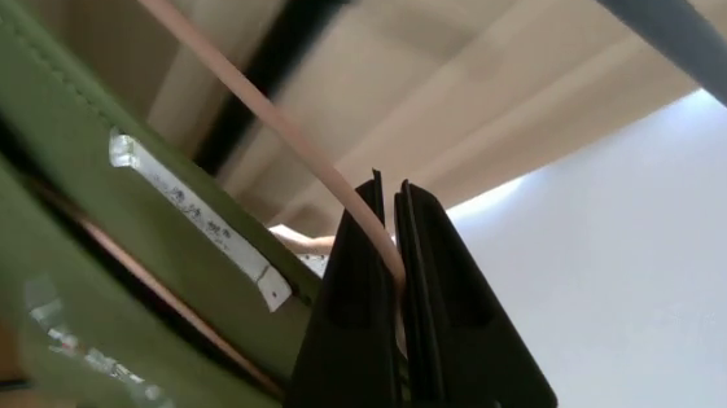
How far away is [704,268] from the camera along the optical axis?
2.287 ft

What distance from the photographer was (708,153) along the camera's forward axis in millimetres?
694

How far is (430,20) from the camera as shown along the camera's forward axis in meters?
0.532

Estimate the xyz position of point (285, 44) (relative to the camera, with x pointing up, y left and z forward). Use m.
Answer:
(0.206, 0.101, 0.545)

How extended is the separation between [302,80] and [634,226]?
25.98 inches

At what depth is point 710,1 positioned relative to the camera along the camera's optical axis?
55.4 centimetres

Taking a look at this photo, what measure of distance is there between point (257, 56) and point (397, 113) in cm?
26.6

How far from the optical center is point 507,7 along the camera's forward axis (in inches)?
20.71

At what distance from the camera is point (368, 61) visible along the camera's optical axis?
59.5 centimetres

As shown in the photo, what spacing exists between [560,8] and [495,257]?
627 mm

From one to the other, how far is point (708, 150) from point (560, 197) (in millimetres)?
266

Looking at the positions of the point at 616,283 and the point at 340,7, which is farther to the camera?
the point at 616,283

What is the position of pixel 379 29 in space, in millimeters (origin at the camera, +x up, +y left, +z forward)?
(222, -20, 538)

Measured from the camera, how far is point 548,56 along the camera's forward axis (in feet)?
2.064

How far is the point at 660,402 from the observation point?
74.3cm

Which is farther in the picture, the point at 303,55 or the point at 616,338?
the point at 616,338

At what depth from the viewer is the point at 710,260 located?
690mm

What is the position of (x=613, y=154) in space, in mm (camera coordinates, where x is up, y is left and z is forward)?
(95, -486, 813)

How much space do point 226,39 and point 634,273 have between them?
0.803 metres

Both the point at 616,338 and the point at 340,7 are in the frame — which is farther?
the point at 616,338

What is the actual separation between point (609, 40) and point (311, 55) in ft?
1.413
